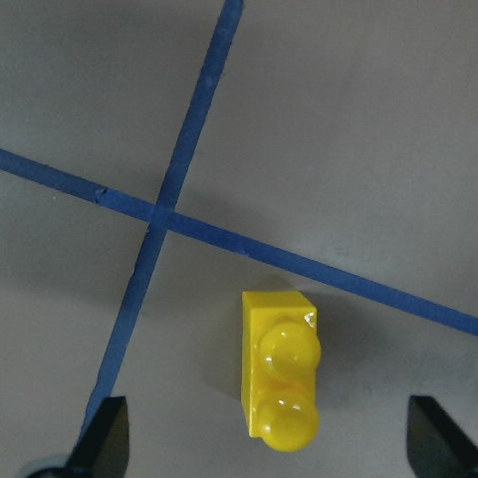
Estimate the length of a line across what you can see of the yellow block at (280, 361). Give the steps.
Physical size ≈ 7.4 cm
Edges: (280, 450), (281, 292)
Apparent size = √((281 − 280)² + (450 − 292)²) = 158 px
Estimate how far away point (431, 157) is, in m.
0.25
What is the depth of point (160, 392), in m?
0.25
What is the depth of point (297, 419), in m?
0.20
